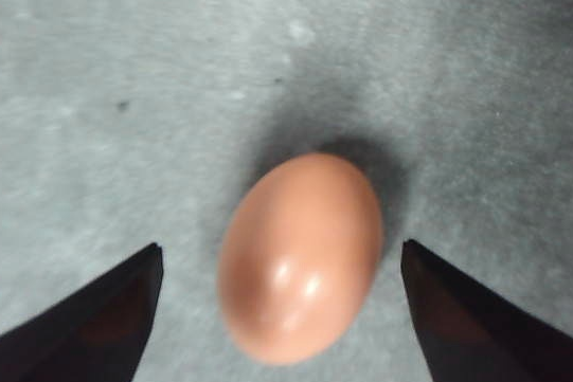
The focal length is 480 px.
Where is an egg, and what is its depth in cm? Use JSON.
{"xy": [300, 255], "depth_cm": 12.0}
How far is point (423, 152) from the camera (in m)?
0.154
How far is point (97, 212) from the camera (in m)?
0.171
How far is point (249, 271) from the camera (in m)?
0.125
